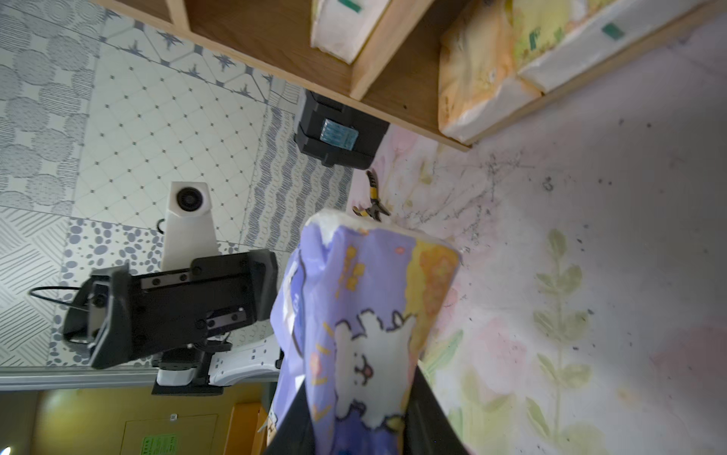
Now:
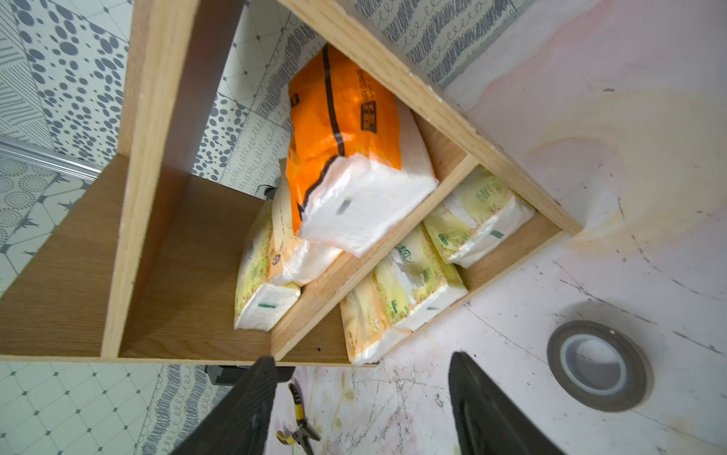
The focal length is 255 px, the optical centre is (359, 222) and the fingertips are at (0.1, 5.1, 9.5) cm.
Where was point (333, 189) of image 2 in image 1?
out of view
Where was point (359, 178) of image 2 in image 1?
out of view
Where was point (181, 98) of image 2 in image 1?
out of view
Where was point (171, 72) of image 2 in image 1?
out of view
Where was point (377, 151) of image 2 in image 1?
out of view
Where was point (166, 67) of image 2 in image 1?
out of view
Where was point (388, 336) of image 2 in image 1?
[504, 94]
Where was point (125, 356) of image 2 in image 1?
[197, 33]
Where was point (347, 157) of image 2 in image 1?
out of view
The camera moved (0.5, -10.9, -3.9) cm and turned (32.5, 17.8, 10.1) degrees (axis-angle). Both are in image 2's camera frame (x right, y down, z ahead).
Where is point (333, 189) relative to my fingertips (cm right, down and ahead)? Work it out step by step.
In image 1: out of view, so can't triangulate
Depth ≈ 14.6 cm
Right of the camera = (x - centre x) × depth / focal length = (333 - 359) × 14.6 / 255 = -1.5 cm
Down from the camera = (y - centre y) × depth / focal length = (189 - 222) × 14.6 / 255 = -1.9 cm
Offset = (right, down, depth) - fingertips = (-1.5, -1.9, 14.6) - (0.1, 5.1, 9.5) = (-1.6, -7.0, 5.1) cm
Between the fingers? no
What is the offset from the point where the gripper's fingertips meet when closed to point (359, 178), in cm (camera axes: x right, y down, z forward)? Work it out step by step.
In image 1: out of view, so can't triangulate
Depth ≈ 14.1 cm
Right of the camera = (x - centre x) × depth / focal length = (359 - 359) × 14.1 / 255 = 0.0 cm
Down from the camera = (y - centre y) × depth / focal length = (178 - 222) × 14.1 / 255 = -2.4 cm
Offset = (right, down, depth) - fingertips = (0.0, -2.4, 14.1) - (0.1, 5.1, 9.5) = (-0.1, -7.5, 4.6) cm
Between the fingers? no
